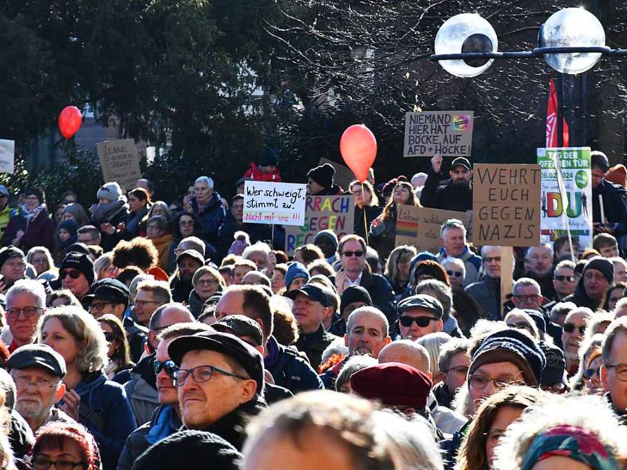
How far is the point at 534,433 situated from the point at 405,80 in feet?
119

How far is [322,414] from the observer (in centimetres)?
382

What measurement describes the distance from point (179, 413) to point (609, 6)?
91.8 feet

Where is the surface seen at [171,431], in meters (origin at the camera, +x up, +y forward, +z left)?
(-0.78, 10.05, 0.56)

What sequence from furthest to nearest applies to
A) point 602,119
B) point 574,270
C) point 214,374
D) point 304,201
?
point 602,119 → point 304,201 → point 574,270 → point 214,374

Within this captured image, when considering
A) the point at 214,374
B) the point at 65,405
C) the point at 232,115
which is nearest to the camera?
the point at 214,374

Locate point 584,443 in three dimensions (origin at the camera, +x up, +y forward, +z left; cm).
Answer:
(-53, 641, -69)

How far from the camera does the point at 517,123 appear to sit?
46155 mm

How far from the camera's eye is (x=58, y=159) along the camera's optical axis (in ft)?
257

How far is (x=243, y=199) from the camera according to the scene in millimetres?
30529

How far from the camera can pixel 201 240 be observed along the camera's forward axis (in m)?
25.3

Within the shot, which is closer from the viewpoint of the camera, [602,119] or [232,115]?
[602,119]

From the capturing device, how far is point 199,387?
28.2 feet

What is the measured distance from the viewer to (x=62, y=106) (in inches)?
1994

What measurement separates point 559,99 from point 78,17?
24958mm

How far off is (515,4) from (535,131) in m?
7.54

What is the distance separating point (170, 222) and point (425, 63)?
16841 millimetres

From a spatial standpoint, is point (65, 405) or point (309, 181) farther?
point (309, 181)

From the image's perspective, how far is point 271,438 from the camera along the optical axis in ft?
12.5

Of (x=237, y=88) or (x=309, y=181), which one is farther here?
(x=237, y=88)

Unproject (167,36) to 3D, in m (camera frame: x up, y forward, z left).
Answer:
(4.03, 51.11, 2.96)

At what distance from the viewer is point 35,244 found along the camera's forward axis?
3490 centimetres

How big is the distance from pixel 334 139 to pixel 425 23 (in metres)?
6.82
